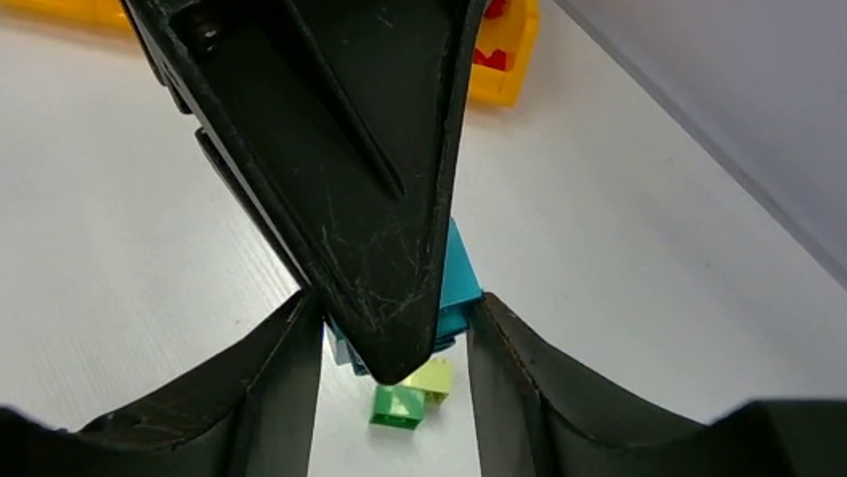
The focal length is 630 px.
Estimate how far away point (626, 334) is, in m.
0.473
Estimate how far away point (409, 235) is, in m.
0.125
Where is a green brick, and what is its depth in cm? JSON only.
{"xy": [400, 407], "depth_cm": 39.4}
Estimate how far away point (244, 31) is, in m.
0.122
